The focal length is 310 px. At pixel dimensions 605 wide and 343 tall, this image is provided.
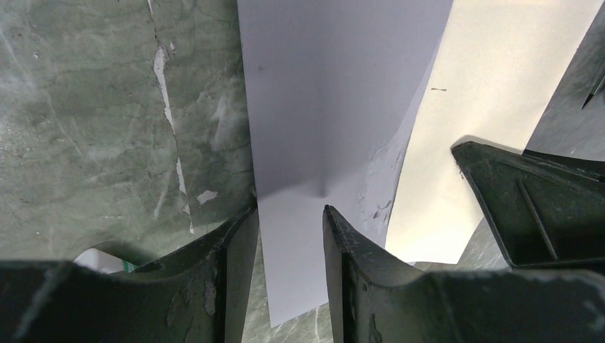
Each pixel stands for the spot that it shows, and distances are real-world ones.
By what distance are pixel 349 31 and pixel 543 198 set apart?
140 millimetres

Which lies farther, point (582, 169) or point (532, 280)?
point (582, 169)

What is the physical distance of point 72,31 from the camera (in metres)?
0.084

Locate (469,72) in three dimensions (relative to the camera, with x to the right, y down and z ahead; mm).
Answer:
(85, -51, 154)

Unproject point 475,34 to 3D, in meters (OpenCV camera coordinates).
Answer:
(0.081, -0.065, 0.142)

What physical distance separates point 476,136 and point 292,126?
11.5 centimetres

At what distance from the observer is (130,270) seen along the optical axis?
0.450 ft

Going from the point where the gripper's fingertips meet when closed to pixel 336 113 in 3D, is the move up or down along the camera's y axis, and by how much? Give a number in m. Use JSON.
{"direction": "up", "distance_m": 0.044}

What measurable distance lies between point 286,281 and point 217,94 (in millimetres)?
135

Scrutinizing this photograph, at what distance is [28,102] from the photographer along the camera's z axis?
0.089m

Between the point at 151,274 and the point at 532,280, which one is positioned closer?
the point at 532,280

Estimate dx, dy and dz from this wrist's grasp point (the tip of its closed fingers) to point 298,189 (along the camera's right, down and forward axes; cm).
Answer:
(0.4, -1.0, 0.5)

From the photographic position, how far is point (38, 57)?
0.276 feet

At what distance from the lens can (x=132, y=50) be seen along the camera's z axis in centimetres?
9.2

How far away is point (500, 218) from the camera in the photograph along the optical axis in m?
0.181

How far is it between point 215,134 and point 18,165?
6.2 centimetres

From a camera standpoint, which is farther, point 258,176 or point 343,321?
point 258,176

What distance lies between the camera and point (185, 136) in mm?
115

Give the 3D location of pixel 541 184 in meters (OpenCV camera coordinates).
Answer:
(0.128, 0.006, 0.163)

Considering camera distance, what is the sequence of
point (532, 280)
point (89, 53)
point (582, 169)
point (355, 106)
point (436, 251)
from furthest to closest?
point (436, 251) > point (582, 169) > point (355, 106) > point (89, 53) > point (532, 280)

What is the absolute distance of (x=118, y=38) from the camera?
0.293 feet

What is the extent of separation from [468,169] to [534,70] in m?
0.061

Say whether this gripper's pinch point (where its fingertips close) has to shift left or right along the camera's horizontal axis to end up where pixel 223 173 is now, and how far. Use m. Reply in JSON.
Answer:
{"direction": "left", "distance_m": 0.027}

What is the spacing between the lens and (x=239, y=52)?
0.349 feet

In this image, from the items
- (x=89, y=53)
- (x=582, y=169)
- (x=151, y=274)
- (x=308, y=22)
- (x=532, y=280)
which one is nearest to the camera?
(x=532, y=280)

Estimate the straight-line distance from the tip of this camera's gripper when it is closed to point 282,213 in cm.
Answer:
1.2
